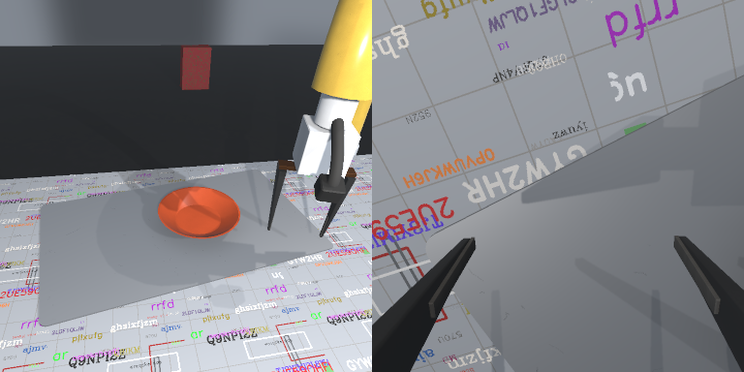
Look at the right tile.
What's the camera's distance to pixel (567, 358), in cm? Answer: roughly 20.1 cm
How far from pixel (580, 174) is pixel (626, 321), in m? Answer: roughly 0.091 m
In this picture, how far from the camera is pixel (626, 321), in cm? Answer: roughly 19.2 cm
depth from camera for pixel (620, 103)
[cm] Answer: roughly 15.6 cm
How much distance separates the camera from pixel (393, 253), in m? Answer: roughly 0.184 m
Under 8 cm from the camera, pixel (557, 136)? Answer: no
